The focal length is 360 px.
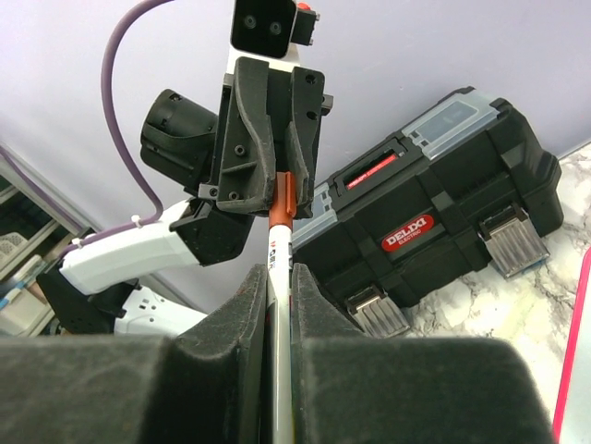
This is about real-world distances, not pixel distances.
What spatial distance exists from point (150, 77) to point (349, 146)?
36.2 centimetres

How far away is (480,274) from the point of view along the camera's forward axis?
0.559 metres

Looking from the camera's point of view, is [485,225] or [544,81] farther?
[544,81]

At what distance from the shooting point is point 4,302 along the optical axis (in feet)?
7.052

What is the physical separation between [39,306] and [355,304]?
8.187ft

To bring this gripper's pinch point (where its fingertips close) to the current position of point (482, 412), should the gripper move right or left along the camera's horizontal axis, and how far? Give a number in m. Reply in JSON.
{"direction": "right", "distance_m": 0.022}

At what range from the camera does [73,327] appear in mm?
470

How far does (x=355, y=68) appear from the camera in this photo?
0.598 metres

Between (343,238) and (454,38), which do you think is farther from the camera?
(454,38)

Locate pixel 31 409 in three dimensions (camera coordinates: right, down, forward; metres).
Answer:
(-0.023, 0.016, 0.031)

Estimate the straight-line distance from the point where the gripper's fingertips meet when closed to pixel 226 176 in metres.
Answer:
0.102

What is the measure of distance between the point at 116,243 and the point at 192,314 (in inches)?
6.39

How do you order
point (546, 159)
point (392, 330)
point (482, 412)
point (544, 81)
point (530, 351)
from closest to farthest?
point (482, 412), point (530, 351), point (546, 159), point (392, 330), point (544, 81)

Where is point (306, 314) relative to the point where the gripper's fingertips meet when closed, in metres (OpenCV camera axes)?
(0.008, 0.003, -0.058)

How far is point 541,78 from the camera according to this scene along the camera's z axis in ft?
2.003

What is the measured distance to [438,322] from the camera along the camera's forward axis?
545 millimetres

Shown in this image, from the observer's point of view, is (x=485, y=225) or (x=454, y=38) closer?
(x=485, y=225)

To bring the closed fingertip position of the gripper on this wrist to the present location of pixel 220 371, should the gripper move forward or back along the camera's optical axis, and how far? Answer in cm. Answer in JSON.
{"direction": "back", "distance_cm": 11.4}

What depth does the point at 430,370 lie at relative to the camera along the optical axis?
3.3 centimetres

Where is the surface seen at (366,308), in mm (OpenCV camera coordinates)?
(105, 129, 556)

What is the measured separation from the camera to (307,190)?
0.561 ft

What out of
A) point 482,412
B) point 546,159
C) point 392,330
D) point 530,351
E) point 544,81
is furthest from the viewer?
point 544,81

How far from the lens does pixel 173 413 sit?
31 mm

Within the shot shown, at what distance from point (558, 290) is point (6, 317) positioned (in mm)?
2698

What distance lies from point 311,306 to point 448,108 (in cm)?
54.7

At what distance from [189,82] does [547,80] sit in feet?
2.000

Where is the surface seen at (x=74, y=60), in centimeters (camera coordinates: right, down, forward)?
(-36.9, -26.9, 59.1)
